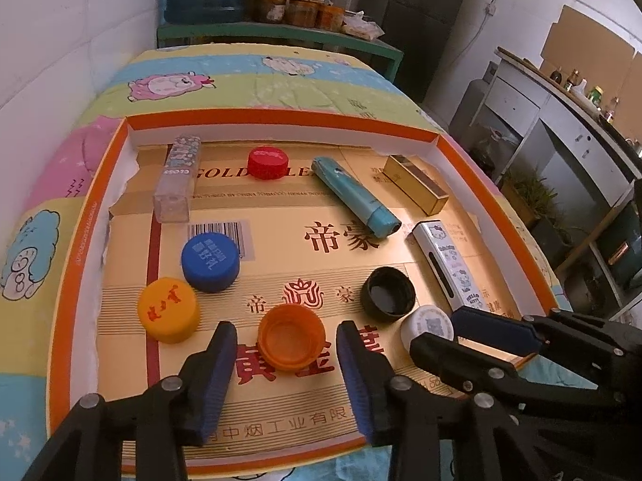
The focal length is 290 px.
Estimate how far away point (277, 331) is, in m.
0.129
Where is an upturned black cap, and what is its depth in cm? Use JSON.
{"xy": [388, 293], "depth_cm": 15.2}
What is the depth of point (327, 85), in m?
0.368
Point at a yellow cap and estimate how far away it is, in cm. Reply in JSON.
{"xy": [169, 310], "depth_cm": 11.9}
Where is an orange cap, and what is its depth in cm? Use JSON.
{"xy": [292, 342], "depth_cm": 12.7}
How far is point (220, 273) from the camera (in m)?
0.134
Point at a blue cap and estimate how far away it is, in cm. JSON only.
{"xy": [210, 262], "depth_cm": 13.4}
